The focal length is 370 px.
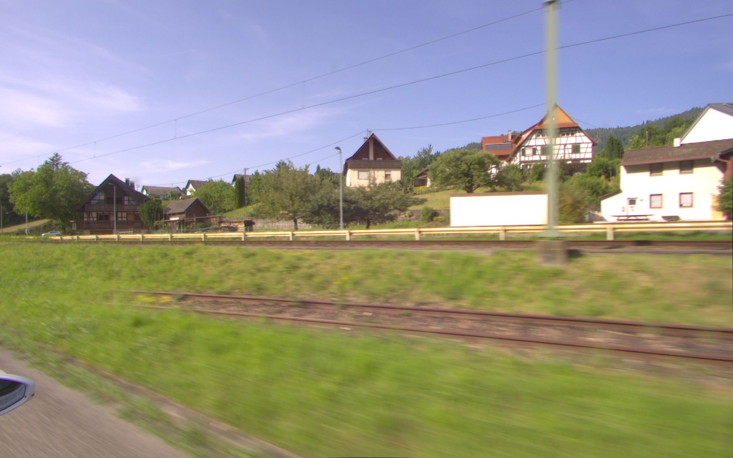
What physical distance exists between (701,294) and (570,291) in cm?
211

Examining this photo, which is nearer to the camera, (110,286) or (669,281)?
(669,281)

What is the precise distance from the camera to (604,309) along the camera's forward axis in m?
6.64

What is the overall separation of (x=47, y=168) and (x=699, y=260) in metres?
85.3

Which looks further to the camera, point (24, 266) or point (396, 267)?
point (24, 266)

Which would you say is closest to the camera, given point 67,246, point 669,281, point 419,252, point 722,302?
point 722,302

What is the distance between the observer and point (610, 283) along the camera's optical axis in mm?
7459

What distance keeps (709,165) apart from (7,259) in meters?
45.9

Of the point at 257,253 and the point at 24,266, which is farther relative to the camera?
the point at 24,266

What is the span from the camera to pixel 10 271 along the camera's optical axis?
12863 millimetres

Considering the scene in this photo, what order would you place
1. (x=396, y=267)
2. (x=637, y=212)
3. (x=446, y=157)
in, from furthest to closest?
1. (x=446, y=157)
2. (x=637, y=212)
3. (x=396, y=267)

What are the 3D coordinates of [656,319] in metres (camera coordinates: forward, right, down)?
(6.10, 4.71, 1.30)

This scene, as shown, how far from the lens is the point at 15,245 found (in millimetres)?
19439

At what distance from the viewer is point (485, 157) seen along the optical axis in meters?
40.2

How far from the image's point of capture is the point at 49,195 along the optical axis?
202ft

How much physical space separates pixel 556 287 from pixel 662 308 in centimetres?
171

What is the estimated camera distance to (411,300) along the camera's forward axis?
26.1ft

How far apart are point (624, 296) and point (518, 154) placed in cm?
5886

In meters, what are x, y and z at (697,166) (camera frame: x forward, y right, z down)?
(30.84, 27.20, -5.50)

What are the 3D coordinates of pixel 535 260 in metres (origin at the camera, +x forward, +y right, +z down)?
(8.84, 3.97, 0.55)

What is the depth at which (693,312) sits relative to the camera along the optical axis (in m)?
5.98

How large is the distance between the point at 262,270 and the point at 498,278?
6538mm

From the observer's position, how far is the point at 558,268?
324 inches
